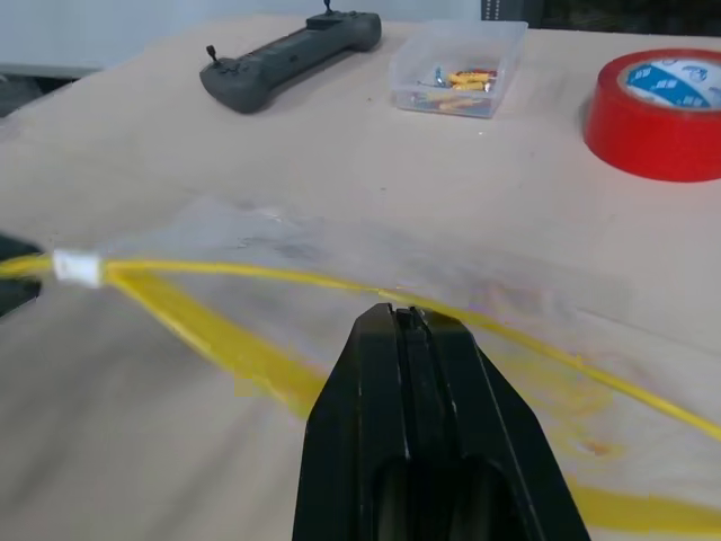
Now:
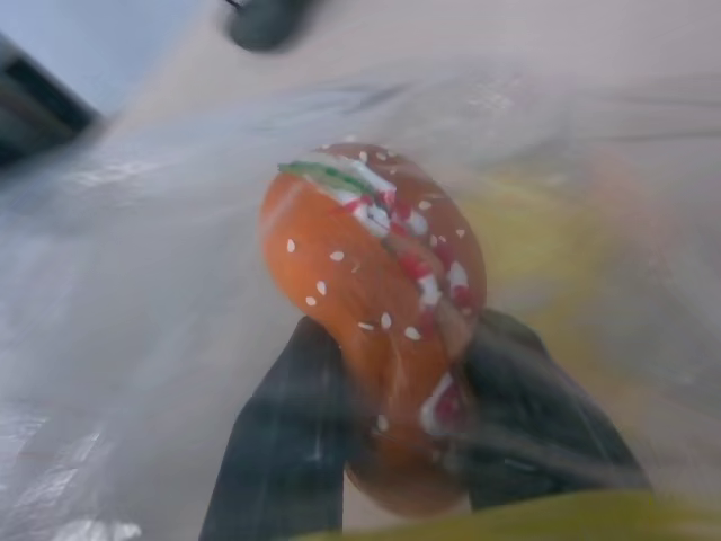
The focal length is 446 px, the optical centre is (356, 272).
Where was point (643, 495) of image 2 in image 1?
on the gripper
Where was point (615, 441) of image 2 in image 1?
on the gripper
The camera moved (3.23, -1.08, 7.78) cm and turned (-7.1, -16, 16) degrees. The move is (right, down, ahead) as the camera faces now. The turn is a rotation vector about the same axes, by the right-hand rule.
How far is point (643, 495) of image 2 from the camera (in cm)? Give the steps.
In image 1: it moves with the camera, so can't triangulate
Estimated depth ≈ 5.5 cm
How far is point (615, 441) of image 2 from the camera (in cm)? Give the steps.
In image 1: it moves with the camera, so can't triangulate
Estimated depth ≈ 6.1 cm
